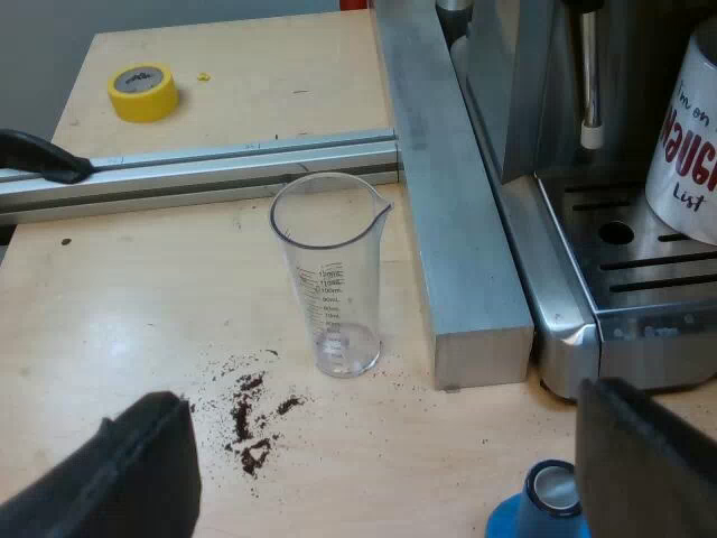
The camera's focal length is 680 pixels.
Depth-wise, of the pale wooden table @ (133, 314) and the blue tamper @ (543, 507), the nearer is the blue tamper.
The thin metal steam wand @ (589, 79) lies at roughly 364 millimetres from the camera.
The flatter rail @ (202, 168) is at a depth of 492 millimetres.
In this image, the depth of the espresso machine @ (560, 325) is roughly 342 millimetres.
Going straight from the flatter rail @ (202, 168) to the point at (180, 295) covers 100 millimetres.
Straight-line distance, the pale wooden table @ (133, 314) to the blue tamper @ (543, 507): 289 millimetres.
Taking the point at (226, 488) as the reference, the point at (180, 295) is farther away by 94 millimetres.
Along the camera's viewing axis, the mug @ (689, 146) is 342 millimetres out.
